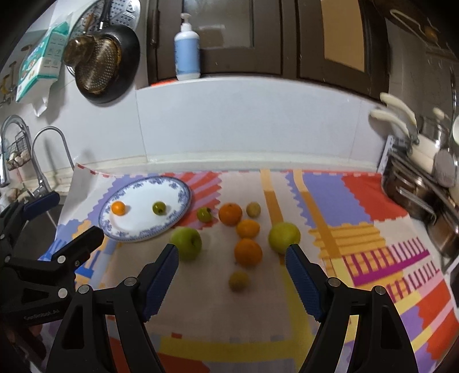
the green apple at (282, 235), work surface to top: 0.045 m
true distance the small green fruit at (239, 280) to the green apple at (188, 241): 0.086 m
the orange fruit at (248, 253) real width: 0.040 m
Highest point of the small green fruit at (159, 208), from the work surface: 0.026 m
